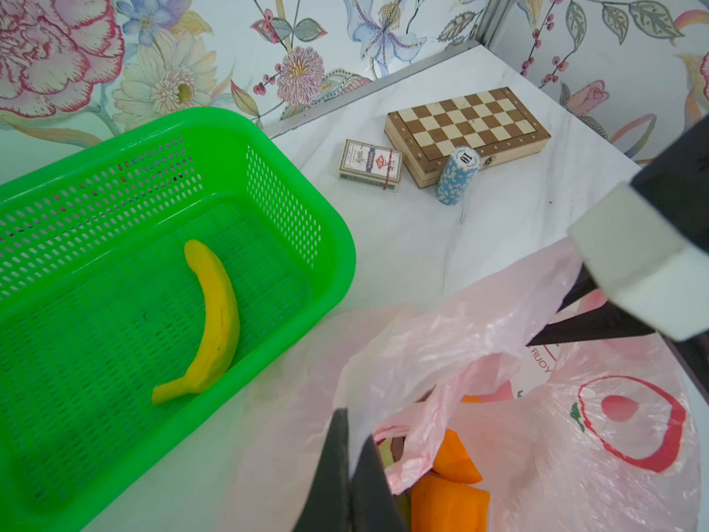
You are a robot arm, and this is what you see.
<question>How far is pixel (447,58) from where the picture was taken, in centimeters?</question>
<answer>60.2 cm</answer>
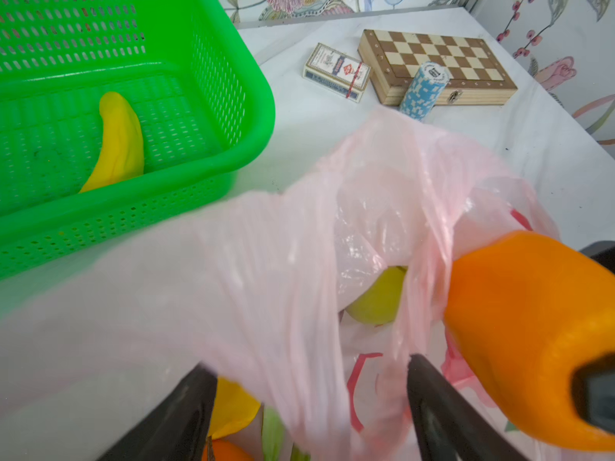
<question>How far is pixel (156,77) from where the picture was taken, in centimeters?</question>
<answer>31.2 cm</answer>
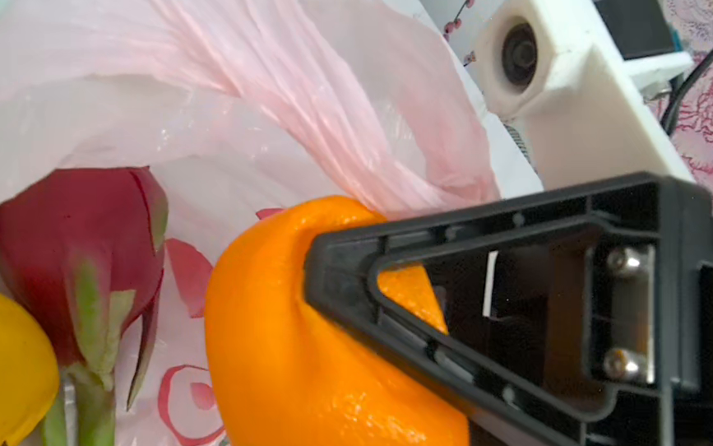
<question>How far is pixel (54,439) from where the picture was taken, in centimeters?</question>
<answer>23.2 cm</answer>
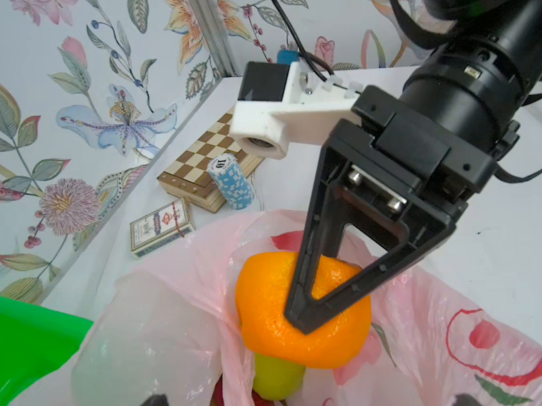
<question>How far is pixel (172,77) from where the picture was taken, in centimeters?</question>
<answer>74.5 cm</answer>
